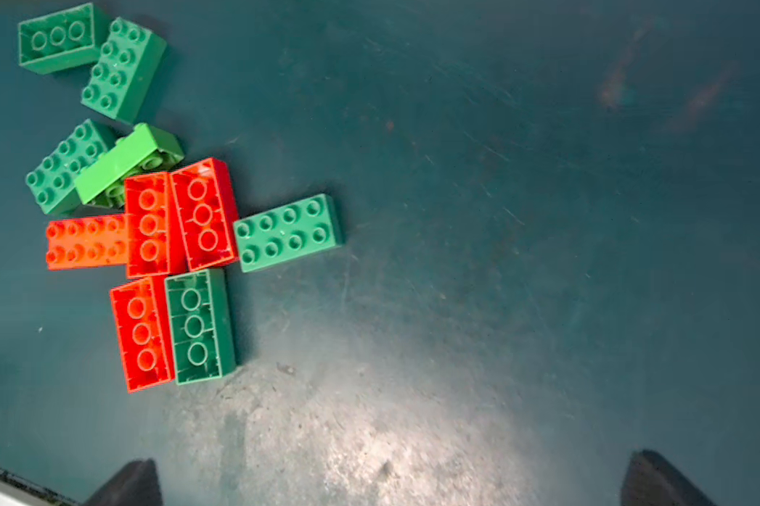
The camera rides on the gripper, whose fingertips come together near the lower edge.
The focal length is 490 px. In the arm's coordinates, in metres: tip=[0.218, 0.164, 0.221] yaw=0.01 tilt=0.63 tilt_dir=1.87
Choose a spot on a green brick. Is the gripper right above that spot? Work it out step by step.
Green brick: pixel (291, 232)
Going straight down, the gripper lands at: (438, 346)
Offset right in the picture ≈ -0.088 m
Offset up in the picture ≈ 0.066 m
Picture right, in the arm's axes = (cos(yaw), sin(yaw)) = (cos(0.01), sin(0.01)) = (1.000, 0.010)
Picture up, in the arm's axes = (-sin(yaw), cos(yaw)) = (-0.010, 1.000)
Move = offset right × picture right + offset up × picture up = -0.088 × (1.000, 0.010) + 0.066 × (-0.010, 1.000) = (-0.089, 0.065) m
Target = tip + move = (0.218, 0.164) + (-0.089, 0.065) = (0.129, 0.229) m
Length of the move = √((-0.089)² + 0.065²) = 0.110 m
Lined up (within 0.02 m)? 0.110 ≥ 0.02, so no
